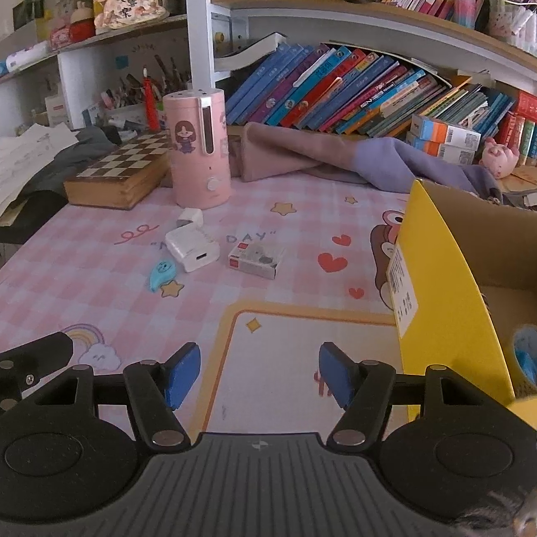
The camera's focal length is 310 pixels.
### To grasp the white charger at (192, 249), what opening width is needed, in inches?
1.8 in

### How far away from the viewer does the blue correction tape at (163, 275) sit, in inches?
12.5 in

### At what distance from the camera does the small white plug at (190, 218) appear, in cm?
36.8 cm

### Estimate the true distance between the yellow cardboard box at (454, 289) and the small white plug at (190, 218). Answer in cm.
29.9 cm

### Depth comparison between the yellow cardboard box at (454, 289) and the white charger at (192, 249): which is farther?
the white charger

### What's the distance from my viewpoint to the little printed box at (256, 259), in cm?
32.5 cm

